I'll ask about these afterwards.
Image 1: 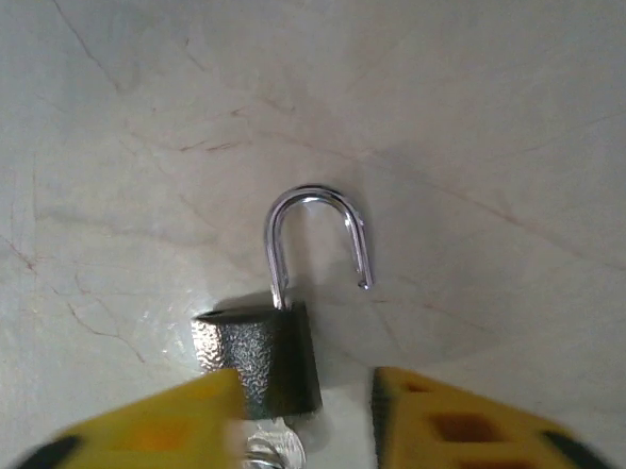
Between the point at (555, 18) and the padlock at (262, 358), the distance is 10.6cm.
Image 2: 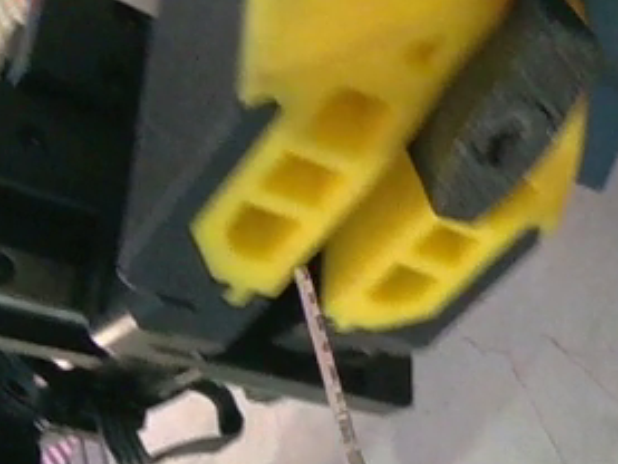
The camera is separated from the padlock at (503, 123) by 11.3cm.
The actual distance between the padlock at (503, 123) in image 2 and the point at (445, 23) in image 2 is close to 1.5cm.
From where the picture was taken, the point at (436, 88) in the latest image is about 11.8cm away.
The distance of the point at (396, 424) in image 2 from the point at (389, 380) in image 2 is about 14.5cm.
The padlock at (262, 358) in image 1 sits 10.6cm from the camera.
